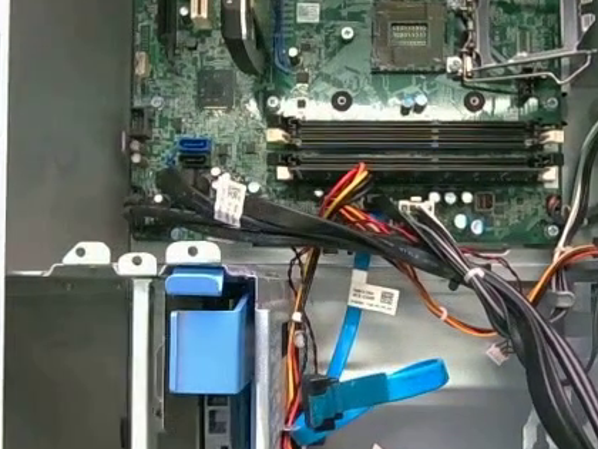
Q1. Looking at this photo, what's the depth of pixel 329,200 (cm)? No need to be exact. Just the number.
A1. 26

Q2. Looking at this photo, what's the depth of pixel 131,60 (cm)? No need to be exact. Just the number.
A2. 34

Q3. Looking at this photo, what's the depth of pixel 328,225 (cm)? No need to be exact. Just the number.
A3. 25

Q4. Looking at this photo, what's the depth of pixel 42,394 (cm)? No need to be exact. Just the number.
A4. 24

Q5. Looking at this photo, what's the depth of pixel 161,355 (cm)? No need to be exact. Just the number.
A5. 19

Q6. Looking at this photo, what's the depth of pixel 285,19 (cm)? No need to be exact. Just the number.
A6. 34

